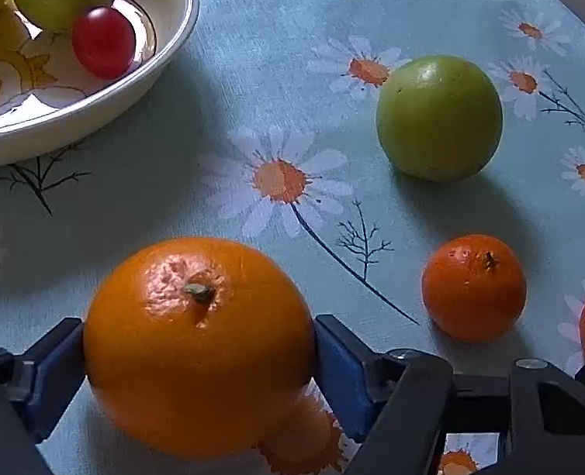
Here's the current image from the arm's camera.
What's the depth to the bowl at (167,53)?
Answer:
Approx. 8.2 inches
What's the distance to the surface at (476,280) from the camera position?
Answer:
Approx. 6.9 inches
What distance separates the surface at (490,369) from the camera?
Answer:
Approx. 7.4 inches
What's nearer the camera in this picture, the large orange at (199,348) or the worktop at (209,157)?
Answer:
The large orange
Is the surface at (430,218) farther from the camera than the surface at (52,369)?
Answer:
Yes
Depth estimate for the surface at (209,244), please.
Answer:
Approx. 5.6 inches
Find the depth of the surface at (11,149).
Answer:
Approx. 7.2 inches
